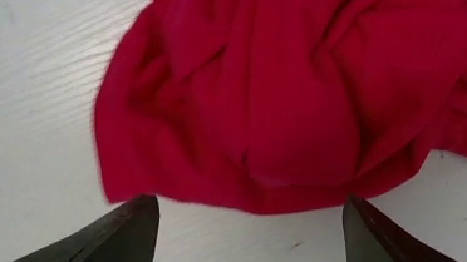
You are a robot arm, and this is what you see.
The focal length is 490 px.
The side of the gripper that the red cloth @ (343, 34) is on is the right.
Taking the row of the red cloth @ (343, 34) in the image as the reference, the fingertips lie below it.
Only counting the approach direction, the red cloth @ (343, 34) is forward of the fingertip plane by 0.120 metres.
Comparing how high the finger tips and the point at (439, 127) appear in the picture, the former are lower.
